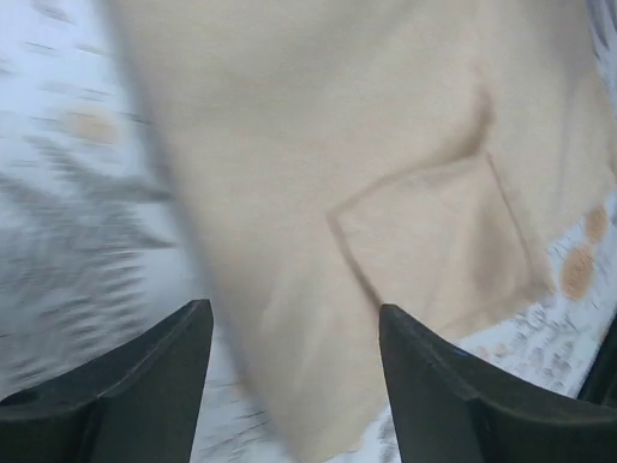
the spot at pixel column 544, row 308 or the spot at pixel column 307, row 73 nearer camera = The spot at pixel column 307, row 73.
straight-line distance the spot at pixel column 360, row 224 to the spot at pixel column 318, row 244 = 2.6 centimetres.
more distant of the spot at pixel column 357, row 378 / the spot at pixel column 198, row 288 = The spot at pixel column 357, row 378.
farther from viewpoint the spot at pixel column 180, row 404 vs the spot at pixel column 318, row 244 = The spot at pixel column 318, row 244.
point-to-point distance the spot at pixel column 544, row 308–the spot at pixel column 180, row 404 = 28.0 centimetres.
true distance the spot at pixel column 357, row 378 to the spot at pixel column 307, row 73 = 14.9 centimetres.
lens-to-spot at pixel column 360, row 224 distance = 23.3 centimetres.
